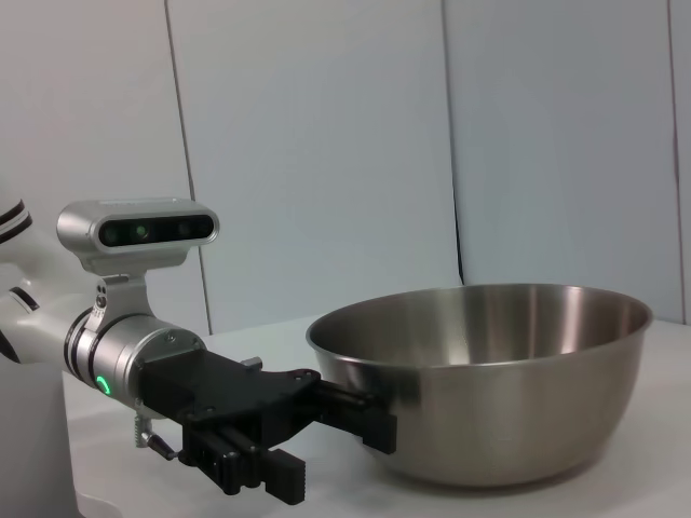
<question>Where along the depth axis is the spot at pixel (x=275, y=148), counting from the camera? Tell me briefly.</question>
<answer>888 millimeters or so.</answer>
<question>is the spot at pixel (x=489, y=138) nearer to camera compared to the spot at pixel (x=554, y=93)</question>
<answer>Nope</answer>
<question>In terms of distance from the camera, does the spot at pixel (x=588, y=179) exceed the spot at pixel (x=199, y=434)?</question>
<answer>Yep</answer>
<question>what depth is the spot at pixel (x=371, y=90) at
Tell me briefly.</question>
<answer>941 millimeters from the camera.</answer>
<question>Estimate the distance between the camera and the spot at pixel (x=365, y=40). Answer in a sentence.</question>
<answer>The depth is 929 millimeters.</answer>
